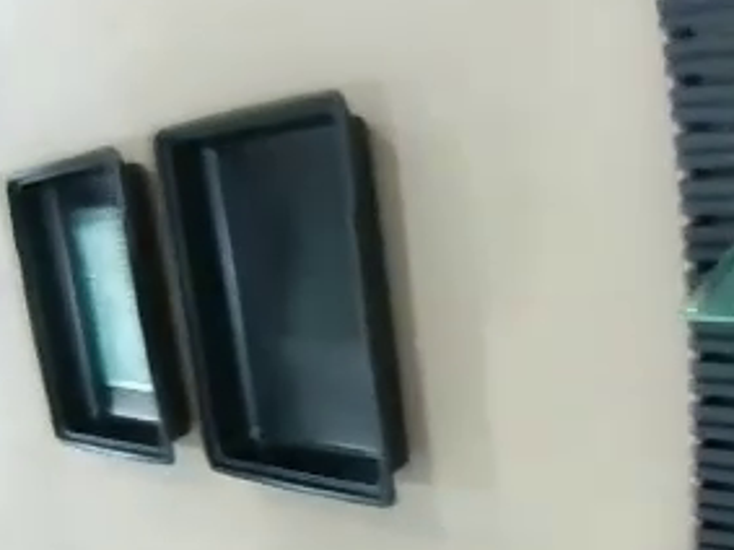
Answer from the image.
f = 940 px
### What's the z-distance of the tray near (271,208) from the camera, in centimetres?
46.9 centimetres

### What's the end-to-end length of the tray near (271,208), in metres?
0.189 metres

